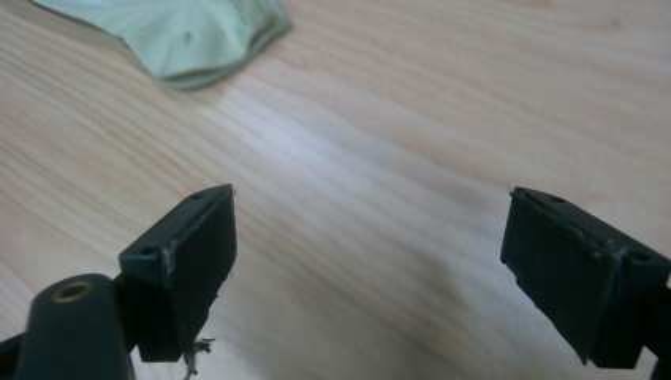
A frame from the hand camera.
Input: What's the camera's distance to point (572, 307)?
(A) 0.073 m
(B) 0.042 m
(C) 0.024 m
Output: (A) 0.073 m
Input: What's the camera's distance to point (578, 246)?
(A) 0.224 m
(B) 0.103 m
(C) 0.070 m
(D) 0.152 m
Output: (C) 0.070 m
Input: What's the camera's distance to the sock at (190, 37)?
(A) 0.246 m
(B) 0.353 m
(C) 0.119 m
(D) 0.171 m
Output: (D) 0.171 m
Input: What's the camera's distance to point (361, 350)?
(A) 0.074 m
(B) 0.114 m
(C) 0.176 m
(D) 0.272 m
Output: (B) 0.114 m
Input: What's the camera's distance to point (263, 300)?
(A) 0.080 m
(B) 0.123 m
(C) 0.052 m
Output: (B) 0.123 m
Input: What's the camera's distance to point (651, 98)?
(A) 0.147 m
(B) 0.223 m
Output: (A) 0.147 m
